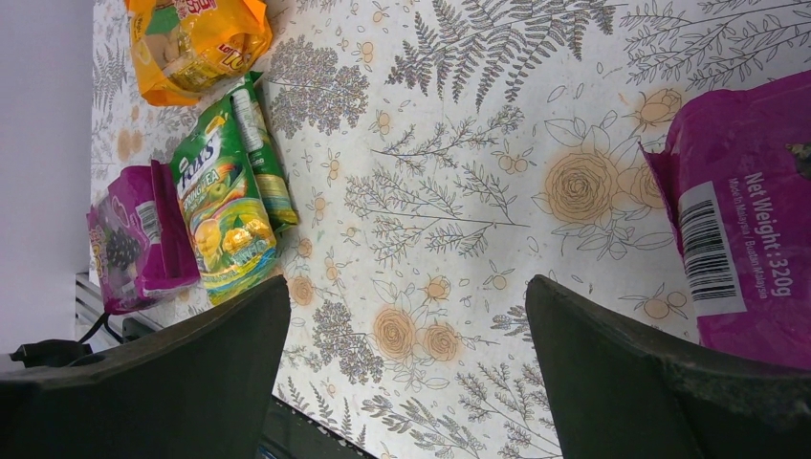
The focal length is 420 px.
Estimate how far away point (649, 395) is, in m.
0.072
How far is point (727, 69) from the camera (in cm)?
19.8
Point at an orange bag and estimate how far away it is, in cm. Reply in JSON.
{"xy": [201, 38], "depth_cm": 35.6}
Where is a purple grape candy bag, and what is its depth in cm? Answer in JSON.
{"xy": [731, 167], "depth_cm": 14.4}
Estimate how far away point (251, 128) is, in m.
0.369
